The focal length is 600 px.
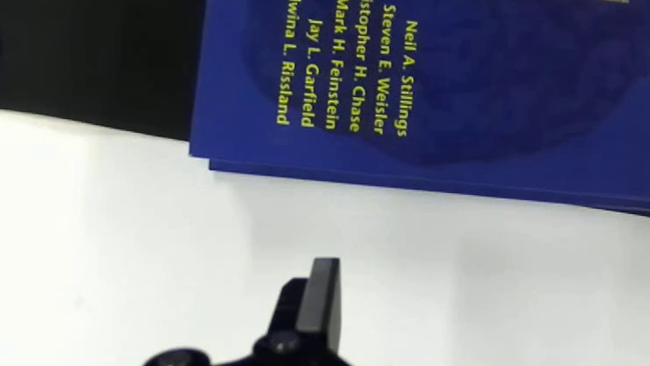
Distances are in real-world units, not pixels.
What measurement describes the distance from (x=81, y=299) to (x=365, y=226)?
112mm

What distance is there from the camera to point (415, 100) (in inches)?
8.38

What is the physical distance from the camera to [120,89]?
0.809 ft

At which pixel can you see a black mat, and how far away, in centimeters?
(69, 6), 25.1 centimeters

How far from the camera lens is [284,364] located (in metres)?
0.107

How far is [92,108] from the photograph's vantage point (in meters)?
0.245

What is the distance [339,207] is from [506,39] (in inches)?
3.60

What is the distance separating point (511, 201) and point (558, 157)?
41mm

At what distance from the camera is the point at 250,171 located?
9.27 inches

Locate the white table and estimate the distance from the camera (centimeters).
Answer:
[51, 244], 23.9 centimeters

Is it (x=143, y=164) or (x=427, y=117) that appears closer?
(x=427, y=117)

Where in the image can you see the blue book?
[524,77]

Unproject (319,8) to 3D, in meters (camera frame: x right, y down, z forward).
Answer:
(-0.001, -0.062, 0.217)

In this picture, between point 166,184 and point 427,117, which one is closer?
point 427,117

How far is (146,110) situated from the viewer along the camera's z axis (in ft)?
0.805

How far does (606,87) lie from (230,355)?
17.5cm

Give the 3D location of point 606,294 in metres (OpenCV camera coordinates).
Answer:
(0.120, 0.048, 0.243)

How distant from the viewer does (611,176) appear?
21.0cm

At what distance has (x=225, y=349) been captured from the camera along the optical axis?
235 millimetres
